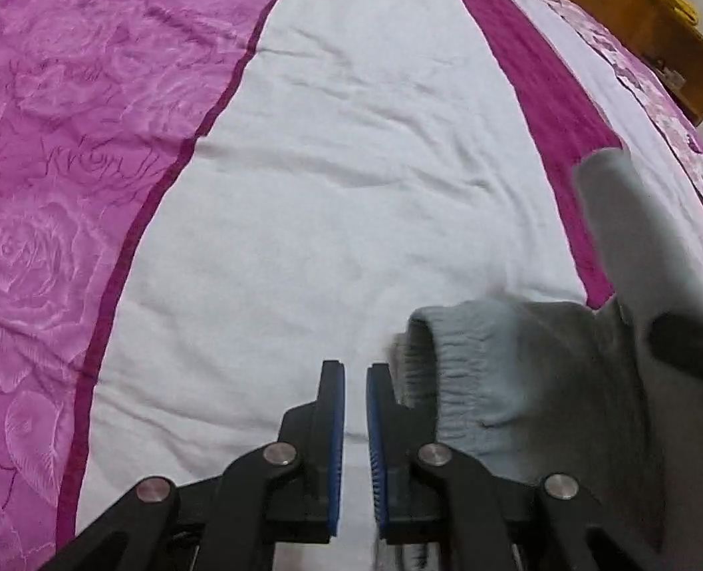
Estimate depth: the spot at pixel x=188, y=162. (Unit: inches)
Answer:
approx. 8.9 in
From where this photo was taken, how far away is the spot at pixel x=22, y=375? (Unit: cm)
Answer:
approx. 13.4 cm
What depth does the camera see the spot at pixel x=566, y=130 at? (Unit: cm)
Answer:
approx. 40.3 cm
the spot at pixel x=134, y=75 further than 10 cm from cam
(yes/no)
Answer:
yes
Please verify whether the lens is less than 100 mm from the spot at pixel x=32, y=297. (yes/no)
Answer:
no
